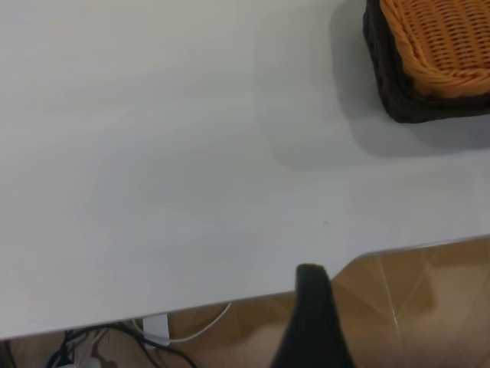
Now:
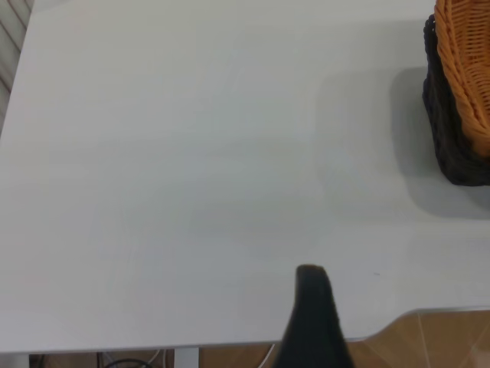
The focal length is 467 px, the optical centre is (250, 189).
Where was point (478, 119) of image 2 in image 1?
[418, 57]
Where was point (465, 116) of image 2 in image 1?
[404, 55]
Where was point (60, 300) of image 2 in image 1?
[0, 284]
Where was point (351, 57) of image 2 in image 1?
out of view
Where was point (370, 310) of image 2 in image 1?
[321, 259]
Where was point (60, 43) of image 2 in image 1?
out of view
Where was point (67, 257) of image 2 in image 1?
[2, 239]
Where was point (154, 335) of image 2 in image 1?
[105, 309]
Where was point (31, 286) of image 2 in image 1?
out of view
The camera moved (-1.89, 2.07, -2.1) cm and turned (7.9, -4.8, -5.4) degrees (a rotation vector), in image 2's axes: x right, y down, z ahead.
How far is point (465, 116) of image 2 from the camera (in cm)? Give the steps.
Match in image 1: (404, 55)
Lens distortion: small
With the camera's turn undone = (404, 55) rotated by (-7.9, 4.8, 5.4) degrees = (453, 136)
Parallax in y = 136 - 116 = 20 px
Pixels from centre = 136 - 189 = -53 px
Depth = (focal length * move down - pixels from centre * move ahead) / parallax = (467 * 2.07 - (-53) * (-2.1)) / 20 = (966.69 - 111.3) / 20 = 855.39 / 20 = 42.8 cm
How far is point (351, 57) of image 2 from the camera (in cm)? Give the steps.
Match in image 1: out of view, so can't triangulate
Depth: about 60.7 cm
